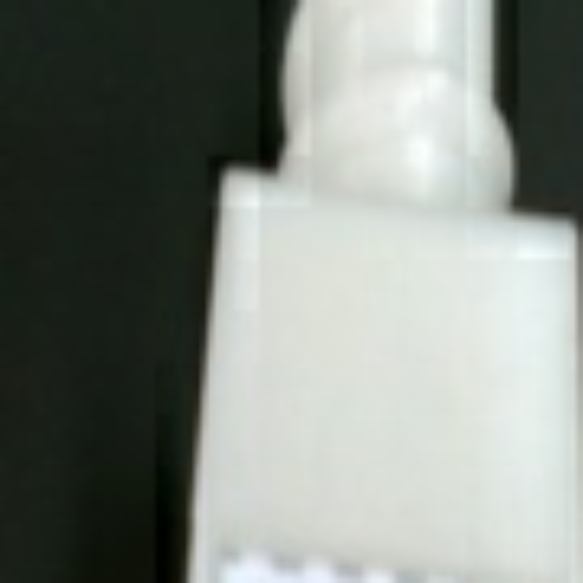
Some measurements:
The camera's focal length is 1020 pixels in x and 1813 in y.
### The surface at (171, 346) nearer to the lens than the surface at (502, 242)? Reply YES or NO.
NO

### The surface at (385, 424) nearer to the lens than the surface at (113, 417)? Reply YES or NO.
YES

### The surface at (3, 417) nearer to the lens than the surface at (469, 553)? Reply YES or NO.
NO

### How far off is the surface at (229, 404) from whoever took this picture (millimeters)? A rough figure will do. Digits only.
79

### Please compute the straight-line distance between the surface at (171, 346) and the surface at (502, 242). Use millimeters. A rough figure will do. Digits only.
45

